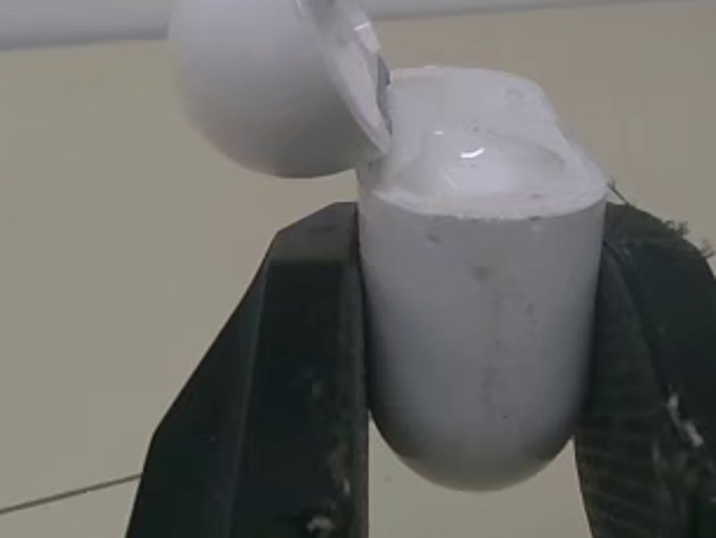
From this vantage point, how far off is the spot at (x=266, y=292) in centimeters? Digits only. 7.3
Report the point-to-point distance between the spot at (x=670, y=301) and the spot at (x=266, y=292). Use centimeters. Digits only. 3.1
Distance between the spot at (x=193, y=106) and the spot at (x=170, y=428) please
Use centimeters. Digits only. 2.5
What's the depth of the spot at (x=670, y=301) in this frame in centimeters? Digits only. 7.1
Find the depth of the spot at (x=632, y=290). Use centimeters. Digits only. 7.2
